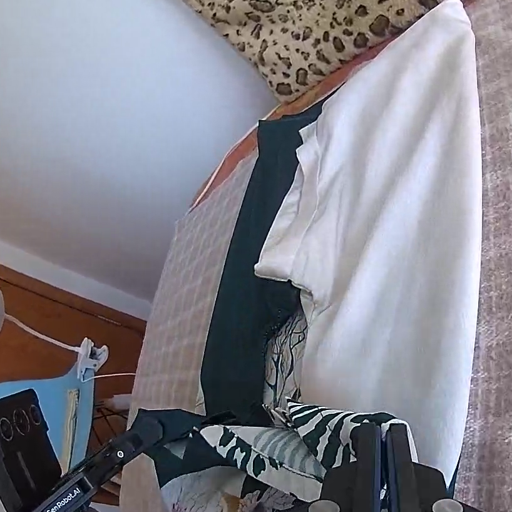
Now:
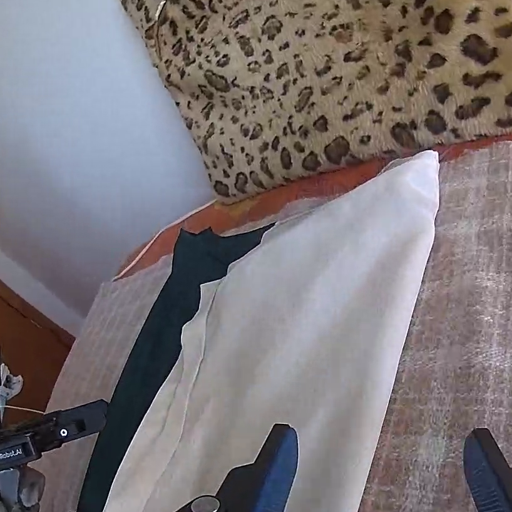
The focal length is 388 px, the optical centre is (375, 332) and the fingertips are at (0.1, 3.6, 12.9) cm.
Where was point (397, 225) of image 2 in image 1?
[448, 36]
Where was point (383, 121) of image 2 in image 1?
out of view
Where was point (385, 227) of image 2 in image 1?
[440, 40]
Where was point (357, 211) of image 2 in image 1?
[415, 39]
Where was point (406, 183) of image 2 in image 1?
[445, 13]
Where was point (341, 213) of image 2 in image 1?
[401, 45]
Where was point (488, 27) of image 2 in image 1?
out of view
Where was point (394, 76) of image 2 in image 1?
out of view
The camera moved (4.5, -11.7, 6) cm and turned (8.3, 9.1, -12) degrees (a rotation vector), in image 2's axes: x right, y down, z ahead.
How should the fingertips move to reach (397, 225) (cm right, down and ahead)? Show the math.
Same point in image 1: (448, 36)
Lens distortion: too large to triangulate
Depth ~ 20.2 cm
Right of the camera = (x - centre x) * depth / focal length = (397 - 375) * 20.2 / 388 = 1.1 cm
Down from the camera = (y - centre y) * depth / focal length = (225 - 332) * 20.2 / 388 = -5.6 cm
From the fingertips = (right, down, depth) - fingertips = (1.1, -5.6, 20.2) - (0.1, 3.6, 12.9) = (1.0, -9.2, 7.3) cm
Between the fingers? no
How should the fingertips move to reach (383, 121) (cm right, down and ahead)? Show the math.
Same point in image 1: out of view, so can't triangulate
Depth ~ 26.2 cm
Right of the camera ~ 0.6 cm
Down from the camera ~ -16.0 cm
From the fingertips = (right, down, depth) - fingertips = (0.6, -16.0, 26.2) - (0.1, 3.6, 12.9) = (0.5, -19.6, 13.3) cm
Between the fingers? no
